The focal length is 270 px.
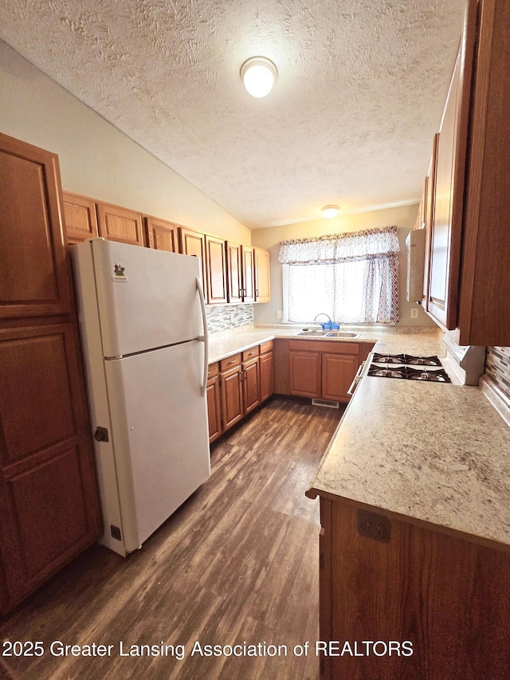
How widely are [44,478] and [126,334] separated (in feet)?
2.43

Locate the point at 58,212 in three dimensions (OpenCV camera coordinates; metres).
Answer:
(-0.90, -0.58, 1.24)

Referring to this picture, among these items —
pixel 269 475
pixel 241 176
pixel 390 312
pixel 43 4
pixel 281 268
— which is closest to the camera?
pixel 43 4

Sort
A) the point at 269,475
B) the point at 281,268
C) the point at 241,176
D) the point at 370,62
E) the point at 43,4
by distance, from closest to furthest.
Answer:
the point at 43,4
the point at 370,62
the point at 269,475
the point at 241,176
the point at 281,268

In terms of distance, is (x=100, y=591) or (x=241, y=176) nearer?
(x=100, y=591)

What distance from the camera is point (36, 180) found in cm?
115

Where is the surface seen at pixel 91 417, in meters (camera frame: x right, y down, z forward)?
(-0.86, 0.41, 1.42)

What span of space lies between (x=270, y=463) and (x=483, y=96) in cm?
230

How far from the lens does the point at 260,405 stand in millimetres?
3412

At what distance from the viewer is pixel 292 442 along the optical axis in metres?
2.56

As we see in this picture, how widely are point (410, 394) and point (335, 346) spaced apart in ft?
5.83

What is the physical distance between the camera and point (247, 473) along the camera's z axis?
2.13m

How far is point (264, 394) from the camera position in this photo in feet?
10.9

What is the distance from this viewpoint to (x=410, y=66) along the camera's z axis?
1.43 metres

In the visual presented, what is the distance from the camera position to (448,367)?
1789mm

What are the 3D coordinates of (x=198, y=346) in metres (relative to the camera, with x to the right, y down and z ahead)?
(-0.38, 0.04, 1.81)

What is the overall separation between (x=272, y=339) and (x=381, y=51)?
8.39 feet

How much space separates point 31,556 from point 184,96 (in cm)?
251

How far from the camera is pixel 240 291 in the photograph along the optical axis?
3186 mm

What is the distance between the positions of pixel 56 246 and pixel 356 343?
9.09 feet

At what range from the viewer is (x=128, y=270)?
4.34ft

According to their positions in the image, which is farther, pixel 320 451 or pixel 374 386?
pixel 320 451

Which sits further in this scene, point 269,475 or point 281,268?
point 281,268
